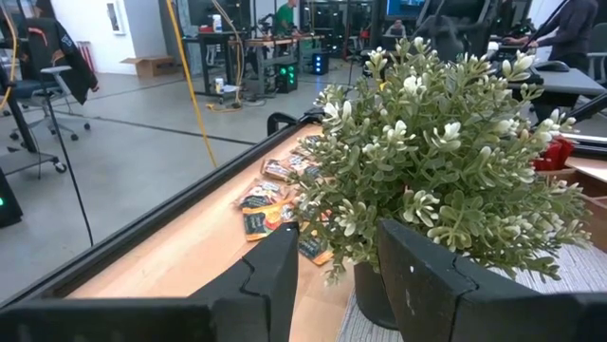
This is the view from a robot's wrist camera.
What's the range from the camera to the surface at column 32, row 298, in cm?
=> 27.3
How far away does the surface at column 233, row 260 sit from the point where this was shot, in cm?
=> 34.0
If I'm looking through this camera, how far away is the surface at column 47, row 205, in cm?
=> 193.0
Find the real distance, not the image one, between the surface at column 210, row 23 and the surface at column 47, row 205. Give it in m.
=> 2.729
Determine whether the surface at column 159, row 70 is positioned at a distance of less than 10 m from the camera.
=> Yes.
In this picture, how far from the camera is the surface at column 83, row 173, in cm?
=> 234.7
